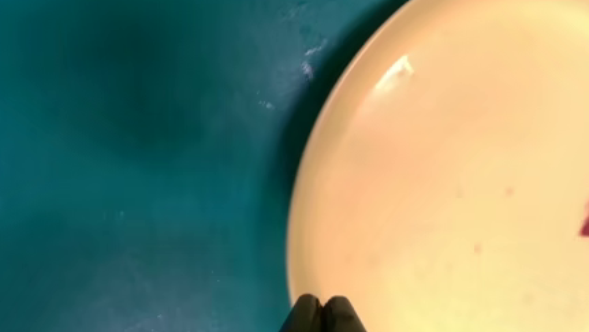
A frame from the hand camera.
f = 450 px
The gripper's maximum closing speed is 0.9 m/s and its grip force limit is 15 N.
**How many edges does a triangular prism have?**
A triangular prism has nine edges.

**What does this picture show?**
It shows part of a pale yellow-orange plate on a dark teal surface, with dark gripper tips at the bottom edge.

**How far is the plate at [499, 174] from where the picture was taken in millimeters? No need to be exact.**
I'd estimate 165mm.

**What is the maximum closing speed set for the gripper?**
0.9 m/s

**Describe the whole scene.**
A pale yellow-orange plate lies on a dark teal surface that has a few light marks on it. The plate has some small spots and a bit of something dark red at the right edge of the view. The dark tips of the gripper show at the bottom.

